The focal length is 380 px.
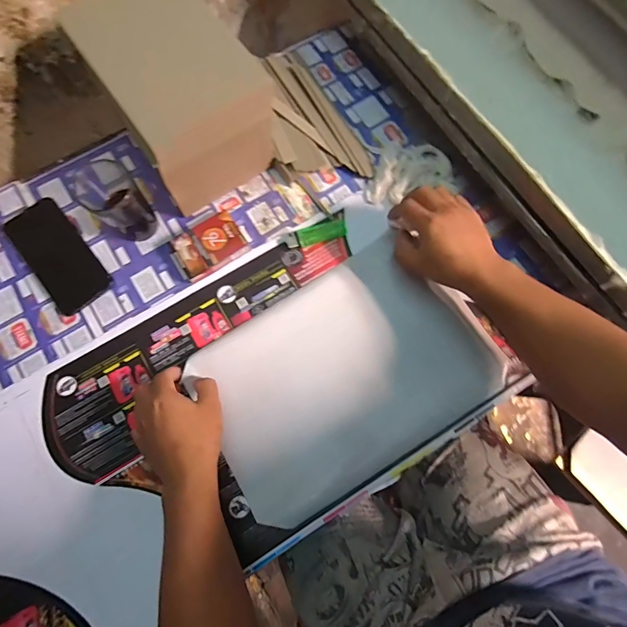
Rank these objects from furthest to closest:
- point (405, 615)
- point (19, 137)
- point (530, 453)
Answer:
point (530, 453) → point (19, 137) → point (405, 615)

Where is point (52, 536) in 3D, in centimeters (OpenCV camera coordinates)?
(-29.1, 24.8, 42.2)

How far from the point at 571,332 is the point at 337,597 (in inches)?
15.06

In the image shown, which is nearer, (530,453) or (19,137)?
(19,137)

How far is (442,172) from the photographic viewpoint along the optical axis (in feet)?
1.721

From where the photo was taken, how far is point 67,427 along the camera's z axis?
17.92 inches

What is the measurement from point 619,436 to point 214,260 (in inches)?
18.14

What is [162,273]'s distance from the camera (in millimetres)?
504

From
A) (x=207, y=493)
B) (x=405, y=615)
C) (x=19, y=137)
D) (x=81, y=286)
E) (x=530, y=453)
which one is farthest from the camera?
(x=530, y=453)

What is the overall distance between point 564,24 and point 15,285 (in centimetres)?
71.4

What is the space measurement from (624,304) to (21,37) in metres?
0.777

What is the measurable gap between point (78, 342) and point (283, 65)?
0.490 m

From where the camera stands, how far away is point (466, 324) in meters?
0.482

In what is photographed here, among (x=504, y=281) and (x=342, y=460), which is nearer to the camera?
(x=504, y=281)

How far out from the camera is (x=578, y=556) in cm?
41.1

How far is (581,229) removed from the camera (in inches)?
15.73

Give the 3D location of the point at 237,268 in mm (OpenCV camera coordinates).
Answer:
(-101, -60, 502)

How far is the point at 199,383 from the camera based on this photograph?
42.5cm

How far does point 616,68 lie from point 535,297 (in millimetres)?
240

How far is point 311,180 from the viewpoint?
535mm

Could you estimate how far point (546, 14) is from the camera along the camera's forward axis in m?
0.408

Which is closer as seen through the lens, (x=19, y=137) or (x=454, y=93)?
(x=454, y=93)

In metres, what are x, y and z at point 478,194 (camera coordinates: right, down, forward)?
(0.229, -0.166, 0.527)
